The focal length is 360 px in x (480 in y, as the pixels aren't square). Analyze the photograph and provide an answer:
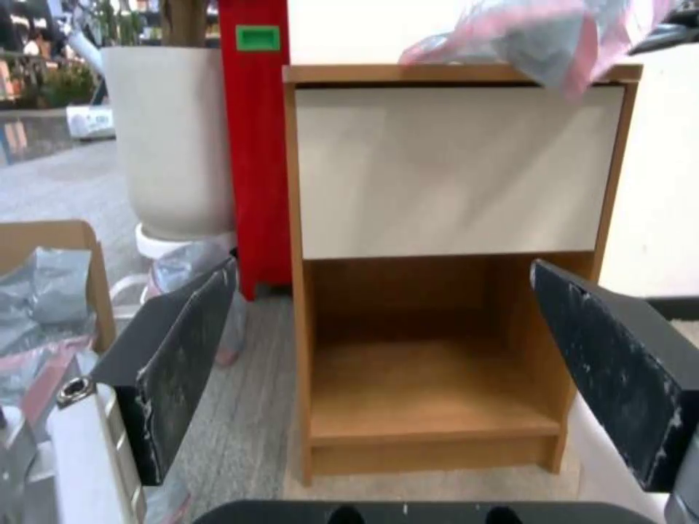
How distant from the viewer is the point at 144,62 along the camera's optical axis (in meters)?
0.858

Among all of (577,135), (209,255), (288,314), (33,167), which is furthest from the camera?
(33,167)

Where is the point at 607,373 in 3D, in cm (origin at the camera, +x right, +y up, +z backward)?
(6.3, -2.1, -8.6)

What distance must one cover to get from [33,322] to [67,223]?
15.3cm

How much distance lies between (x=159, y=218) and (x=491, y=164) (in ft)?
2.952

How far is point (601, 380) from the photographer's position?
0.290 ft

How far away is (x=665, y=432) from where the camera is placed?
0.234ft

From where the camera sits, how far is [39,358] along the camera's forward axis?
510mm

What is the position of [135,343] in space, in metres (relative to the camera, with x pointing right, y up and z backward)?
(-0.049, -0.014, -0.081)

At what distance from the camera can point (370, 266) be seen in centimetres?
76.1

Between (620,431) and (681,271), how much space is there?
1089mm

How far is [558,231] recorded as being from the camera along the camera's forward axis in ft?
1.431

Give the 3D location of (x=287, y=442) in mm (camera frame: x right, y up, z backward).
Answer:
(-104, -228, -593)

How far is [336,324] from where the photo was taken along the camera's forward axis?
73.5 cm

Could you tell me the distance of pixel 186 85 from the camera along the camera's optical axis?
89.1cm

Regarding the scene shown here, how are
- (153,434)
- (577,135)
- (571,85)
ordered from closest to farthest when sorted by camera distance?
1. (153,434)
2. (571,85)
3. (577,135)

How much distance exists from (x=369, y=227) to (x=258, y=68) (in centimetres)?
54.6

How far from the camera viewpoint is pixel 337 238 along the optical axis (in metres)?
0.426

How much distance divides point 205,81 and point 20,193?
1.666 metres

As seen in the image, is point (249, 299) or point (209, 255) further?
point (249, 299)

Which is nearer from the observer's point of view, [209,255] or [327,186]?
[327,186]

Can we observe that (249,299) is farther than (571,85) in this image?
Yes

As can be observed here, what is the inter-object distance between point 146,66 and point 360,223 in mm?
745
